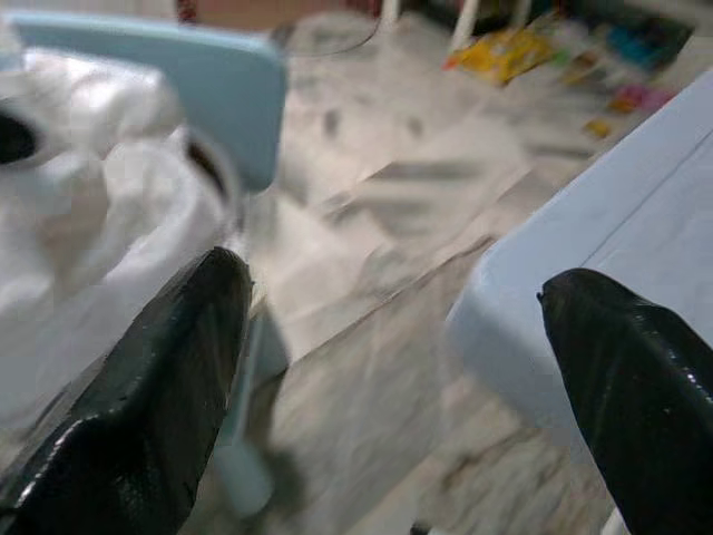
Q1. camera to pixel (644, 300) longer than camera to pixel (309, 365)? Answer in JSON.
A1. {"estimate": false}

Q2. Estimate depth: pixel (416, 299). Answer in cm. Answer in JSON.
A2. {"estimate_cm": 99.6}

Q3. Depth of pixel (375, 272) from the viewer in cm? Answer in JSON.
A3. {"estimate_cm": 102.8}

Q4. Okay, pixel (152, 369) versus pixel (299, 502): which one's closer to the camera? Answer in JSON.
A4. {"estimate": "pixel (152, 369)"}

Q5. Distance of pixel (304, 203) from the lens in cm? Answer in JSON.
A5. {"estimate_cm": 113.4}

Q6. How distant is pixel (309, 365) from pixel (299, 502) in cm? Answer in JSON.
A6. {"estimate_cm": 24.3}

